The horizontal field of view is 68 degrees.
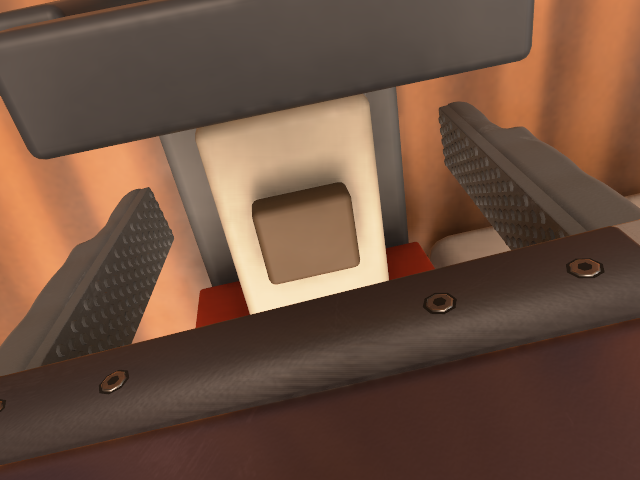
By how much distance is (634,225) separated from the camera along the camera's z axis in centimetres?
8.7

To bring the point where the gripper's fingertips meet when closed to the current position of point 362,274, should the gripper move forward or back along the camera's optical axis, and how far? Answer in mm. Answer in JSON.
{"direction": "forward", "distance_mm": 41}

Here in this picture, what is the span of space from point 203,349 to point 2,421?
0.03 metres

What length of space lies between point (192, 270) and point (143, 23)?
0.21 m

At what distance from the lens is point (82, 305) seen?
12.2cm

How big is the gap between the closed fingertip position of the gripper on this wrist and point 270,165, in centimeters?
1.5

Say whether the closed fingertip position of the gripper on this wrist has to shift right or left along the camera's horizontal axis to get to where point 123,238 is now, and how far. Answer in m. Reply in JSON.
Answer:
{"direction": "left", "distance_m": 0.054}

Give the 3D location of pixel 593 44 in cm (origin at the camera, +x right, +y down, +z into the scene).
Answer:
(14.5, -10.3, 25.3)

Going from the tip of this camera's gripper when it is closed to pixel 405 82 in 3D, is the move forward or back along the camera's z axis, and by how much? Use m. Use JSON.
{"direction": "back", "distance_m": 0.081}

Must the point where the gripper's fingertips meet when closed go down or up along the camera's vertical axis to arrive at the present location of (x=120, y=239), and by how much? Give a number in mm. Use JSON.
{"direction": "down", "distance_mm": 24}

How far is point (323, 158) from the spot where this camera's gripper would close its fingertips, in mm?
16

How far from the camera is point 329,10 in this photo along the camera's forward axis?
0.09 m

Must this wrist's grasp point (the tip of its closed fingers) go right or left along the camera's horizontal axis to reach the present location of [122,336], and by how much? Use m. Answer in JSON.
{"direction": "left", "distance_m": 0.048}

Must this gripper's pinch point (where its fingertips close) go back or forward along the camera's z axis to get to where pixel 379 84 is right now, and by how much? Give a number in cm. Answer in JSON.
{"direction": "back", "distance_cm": 8.2}

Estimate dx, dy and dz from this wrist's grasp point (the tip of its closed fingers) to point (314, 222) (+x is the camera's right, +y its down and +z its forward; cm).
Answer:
(0.6, 1.8, 0.6)

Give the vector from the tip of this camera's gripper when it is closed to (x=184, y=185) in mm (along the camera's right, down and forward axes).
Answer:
(-61, -3, 59)

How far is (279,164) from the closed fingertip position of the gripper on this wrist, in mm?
13

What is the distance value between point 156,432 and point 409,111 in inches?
8.93

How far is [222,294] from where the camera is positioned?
26.6 centimetres

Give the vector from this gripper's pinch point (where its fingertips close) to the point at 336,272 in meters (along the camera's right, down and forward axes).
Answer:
(0.016, 0.040, 0.038)
